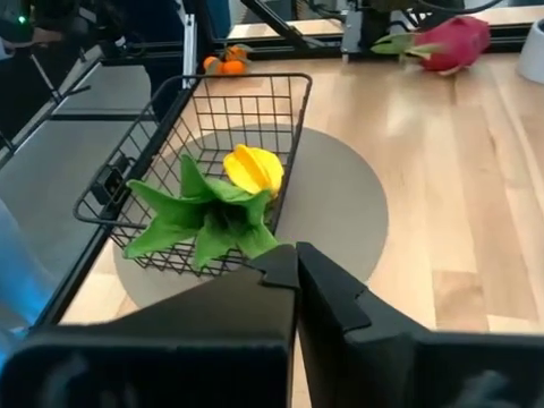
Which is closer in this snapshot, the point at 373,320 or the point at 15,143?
the point at 373,320

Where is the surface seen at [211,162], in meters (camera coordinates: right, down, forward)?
(-0.099, -0.067, 0.587)

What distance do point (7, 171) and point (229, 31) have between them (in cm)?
191.9

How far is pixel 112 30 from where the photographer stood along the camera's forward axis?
83.7 centimetres

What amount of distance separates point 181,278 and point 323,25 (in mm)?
693

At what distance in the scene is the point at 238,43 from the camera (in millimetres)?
829

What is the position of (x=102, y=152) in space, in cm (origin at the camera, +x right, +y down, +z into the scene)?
(-100.2, -30.5, 208.2)

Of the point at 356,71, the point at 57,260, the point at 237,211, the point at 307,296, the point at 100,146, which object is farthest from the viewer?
the point at 100,146

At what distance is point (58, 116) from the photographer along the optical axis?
2443 millimetres

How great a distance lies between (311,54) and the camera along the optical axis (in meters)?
0.775

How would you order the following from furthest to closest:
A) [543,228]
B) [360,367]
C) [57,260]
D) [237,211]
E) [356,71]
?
[57,260] > [356,71] > [543,228] > [237,211] > [360,367]

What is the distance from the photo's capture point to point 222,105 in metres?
0.699

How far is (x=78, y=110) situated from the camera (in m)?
2.443

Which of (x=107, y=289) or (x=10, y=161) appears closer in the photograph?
(x=107, y=289)

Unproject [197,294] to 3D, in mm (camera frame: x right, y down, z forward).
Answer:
(-14, 17, 67)

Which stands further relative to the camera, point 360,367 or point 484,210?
point 484,210

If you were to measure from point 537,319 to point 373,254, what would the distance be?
0.541ft

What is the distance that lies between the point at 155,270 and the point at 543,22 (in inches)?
28.12

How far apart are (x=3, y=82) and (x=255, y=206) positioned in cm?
264.2

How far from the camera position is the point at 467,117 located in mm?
592

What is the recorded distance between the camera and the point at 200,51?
0.780 meters

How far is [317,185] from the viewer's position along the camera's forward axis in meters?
0.529

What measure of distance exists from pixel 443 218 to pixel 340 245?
0.440 ft
